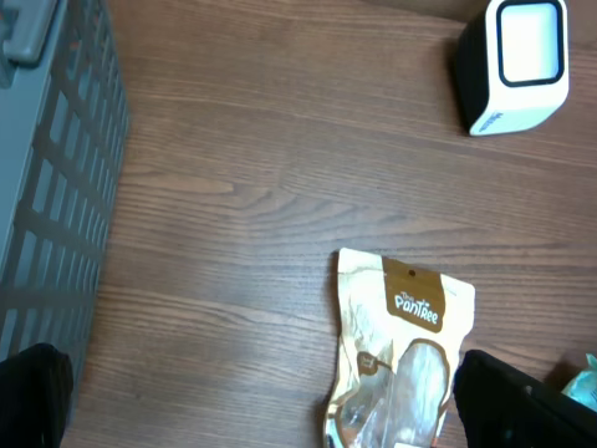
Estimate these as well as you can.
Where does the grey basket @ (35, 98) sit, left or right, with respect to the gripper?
Left, I think.

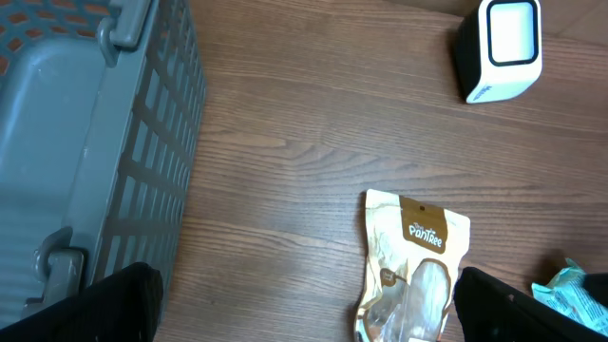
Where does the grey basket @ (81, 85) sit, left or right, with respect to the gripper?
Left, I think.

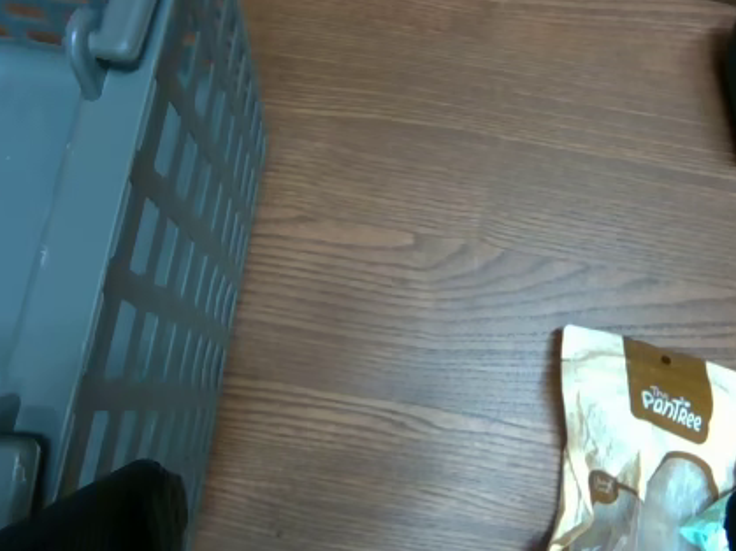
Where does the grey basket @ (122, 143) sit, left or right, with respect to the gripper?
Left, I think.

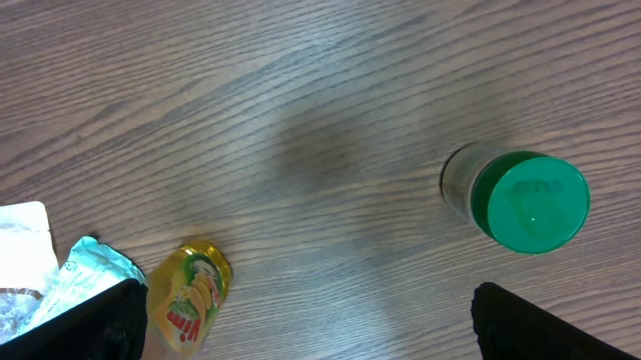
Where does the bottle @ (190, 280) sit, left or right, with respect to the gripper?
Left, I think.

